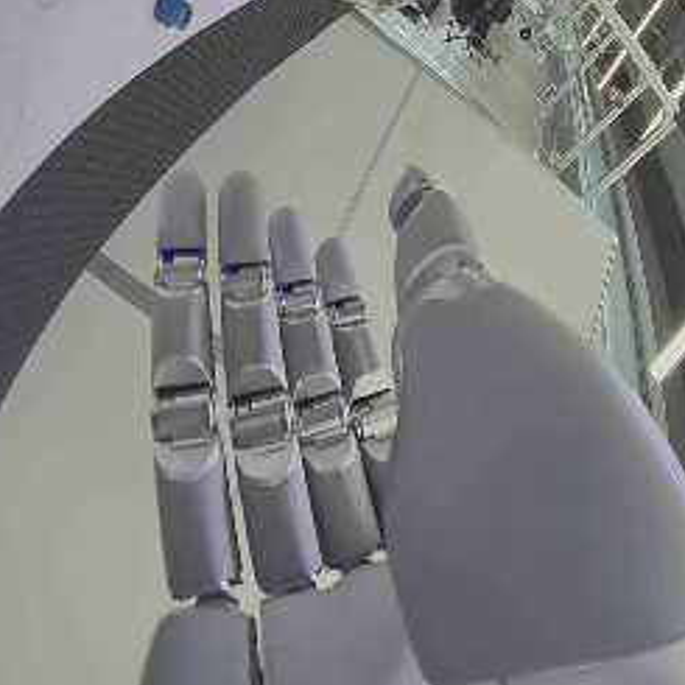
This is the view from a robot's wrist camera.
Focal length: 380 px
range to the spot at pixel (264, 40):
37.5 centimetres
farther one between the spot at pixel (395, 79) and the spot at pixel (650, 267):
the spot at pixel (650, 267)
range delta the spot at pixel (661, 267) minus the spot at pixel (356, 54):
100.0 centimetres
